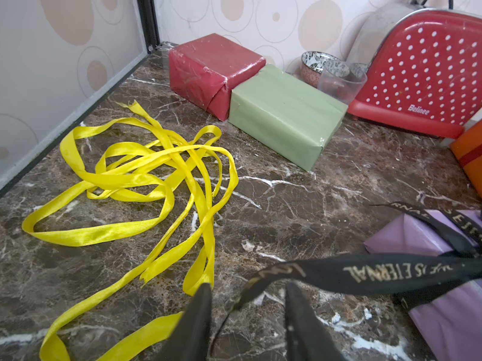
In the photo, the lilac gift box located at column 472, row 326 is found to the right of the gripper.
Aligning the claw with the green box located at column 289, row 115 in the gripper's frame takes 6.9 centimetres to the right and 2.9 centimetres up.
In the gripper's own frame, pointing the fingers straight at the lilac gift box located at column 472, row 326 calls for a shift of 18.4 centimetres to the right and 8.5 centimetres down.
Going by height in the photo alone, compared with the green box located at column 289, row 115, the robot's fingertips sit lower.
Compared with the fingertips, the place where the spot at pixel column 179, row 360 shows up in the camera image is lower.
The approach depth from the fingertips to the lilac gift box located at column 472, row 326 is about 3.4 centimetres.
